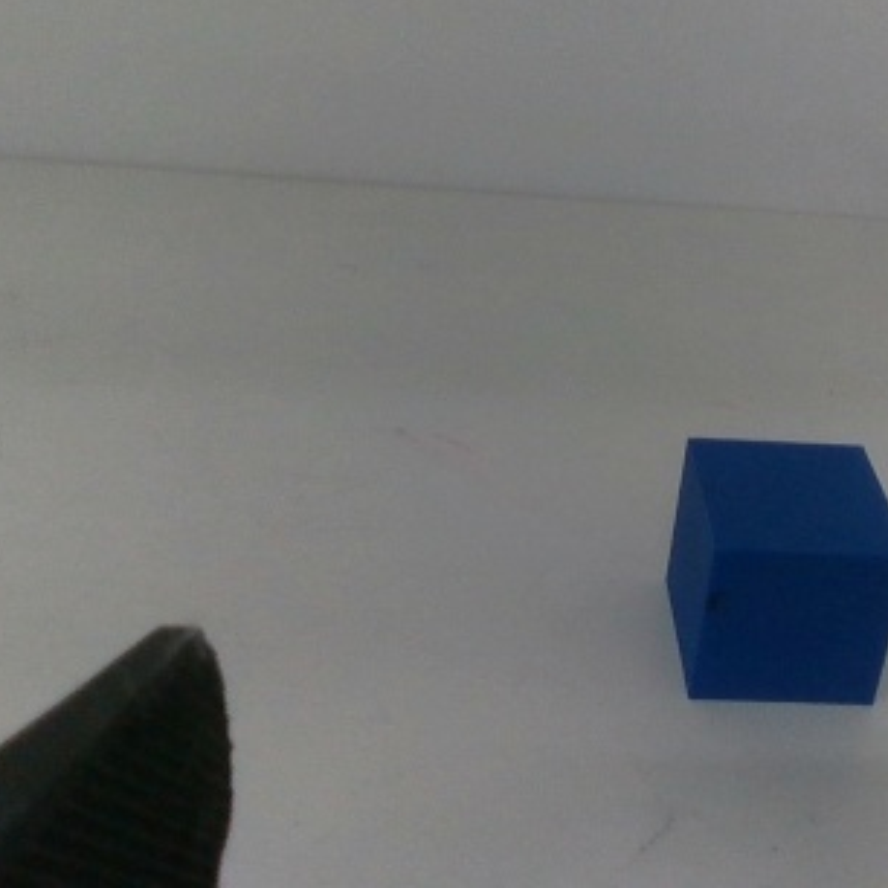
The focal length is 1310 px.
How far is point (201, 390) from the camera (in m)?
0.458
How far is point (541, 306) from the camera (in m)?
0.539
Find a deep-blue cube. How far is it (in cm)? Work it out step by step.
Location: (790, 552)
Opposite edges: (784, 701), (793, 446)
Size in the image = sqrt((793 - 784)**2 + (701 - 446)**2) = 255 px
Real size ~ 6.7 cm
Depth = focal length * real size / size in the image = 1310 * 6.7 / 255 = 34.4 cm
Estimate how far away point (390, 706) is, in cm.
33.1
